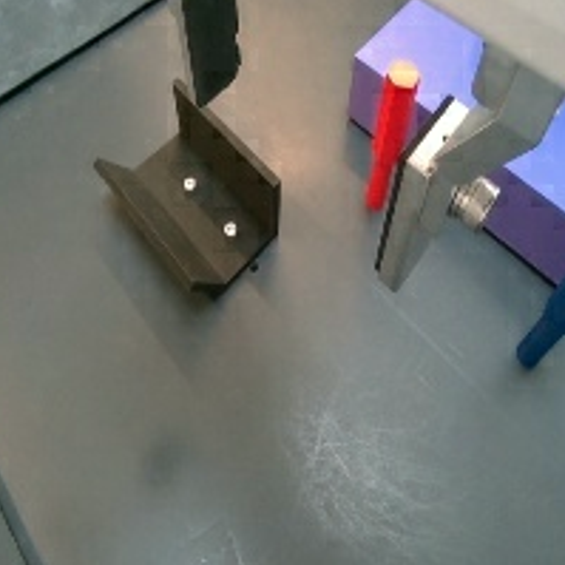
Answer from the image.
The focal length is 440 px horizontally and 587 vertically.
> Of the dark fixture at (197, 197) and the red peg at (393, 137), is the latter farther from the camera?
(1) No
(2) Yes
1
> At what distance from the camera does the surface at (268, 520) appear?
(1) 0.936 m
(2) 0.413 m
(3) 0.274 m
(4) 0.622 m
3
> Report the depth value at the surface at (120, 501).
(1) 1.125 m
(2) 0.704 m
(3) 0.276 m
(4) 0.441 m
3
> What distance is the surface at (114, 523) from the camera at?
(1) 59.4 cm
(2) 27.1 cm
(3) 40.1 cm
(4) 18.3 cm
2
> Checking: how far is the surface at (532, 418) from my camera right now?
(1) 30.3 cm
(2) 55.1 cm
1
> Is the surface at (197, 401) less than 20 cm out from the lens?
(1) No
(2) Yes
1
